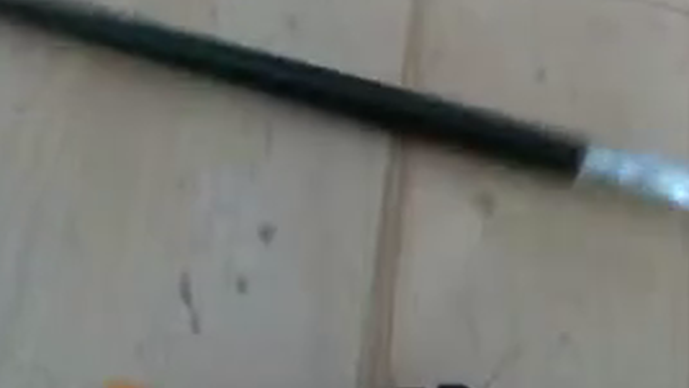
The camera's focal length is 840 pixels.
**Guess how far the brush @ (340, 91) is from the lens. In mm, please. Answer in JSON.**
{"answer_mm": 126}

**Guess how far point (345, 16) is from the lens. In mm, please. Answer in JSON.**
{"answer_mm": 133}

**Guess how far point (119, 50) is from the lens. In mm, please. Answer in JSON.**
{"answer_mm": 126}

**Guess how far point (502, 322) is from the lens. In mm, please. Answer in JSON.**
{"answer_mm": 117}

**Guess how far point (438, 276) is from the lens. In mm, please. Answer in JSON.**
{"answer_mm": 118}

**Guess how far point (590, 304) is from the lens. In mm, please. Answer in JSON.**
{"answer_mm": 119}

